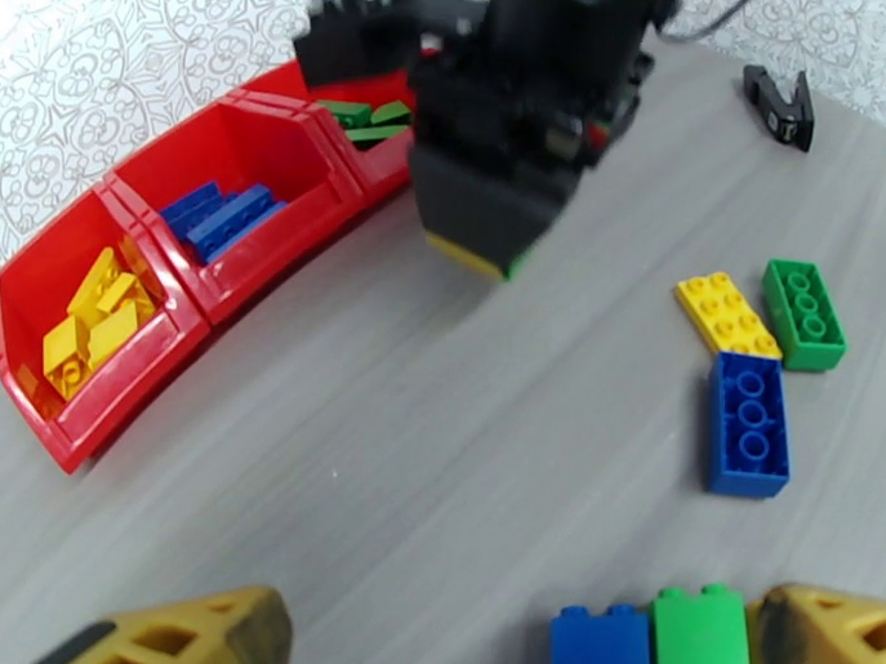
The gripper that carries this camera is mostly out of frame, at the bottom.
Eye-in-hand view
**Lateral offset direction of the blue brick seen at x=747, y=392 relative to the TCP: left or right?**
The answer is right.

**Move the end effector until it points at the blue lego seen at x=600, y=654 — how far in each direction, sideways and vertical?**
Shift 1.0 inches to the right and 2.7 inches down.

**If the gripper were to line up with the yellow brick seen at x=729, y=324, would it shift left or right?**
That's right.

**Along the approach axis only, how far from the fingertips to the blue brick seen at x=747, y=392?**
Approximately 5.3 inches.

**Find the distance between the blue lego seen at x=600, y=654 and the camera.**
Somewhere near 6.0 inches.

**If the hand keeps moving straight where it points, how far until the fingertips are level with the yellow brick seen at x=729, y=324?**
Approximately 7.2 inches.

